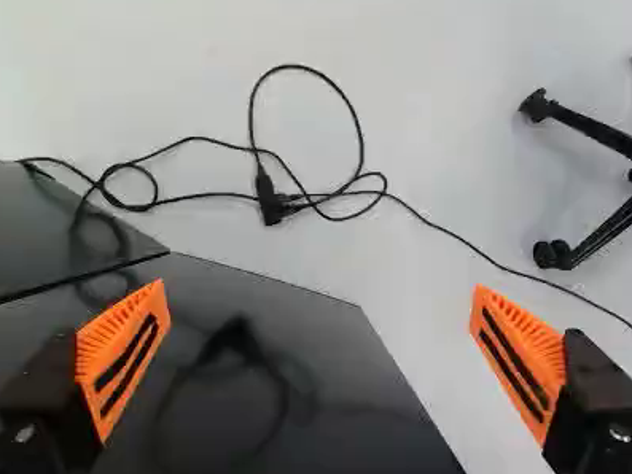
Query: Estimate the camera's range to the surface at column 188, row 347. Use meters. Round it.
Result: Roughly 0.40m.
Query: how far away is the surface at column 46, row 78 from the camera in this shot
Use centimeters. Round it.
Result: Roughly 89cm.
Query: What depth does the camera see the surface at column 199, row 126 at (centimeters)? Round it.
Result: Roughly 91cm.
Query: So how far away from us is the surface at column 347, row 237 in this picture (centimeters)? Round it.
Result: Roughly 94cm.
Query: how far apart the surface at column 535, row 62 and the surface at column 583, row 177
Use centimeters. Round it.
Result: Roughly 32cm.
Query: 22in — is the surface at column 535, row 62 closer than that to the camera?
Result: No.
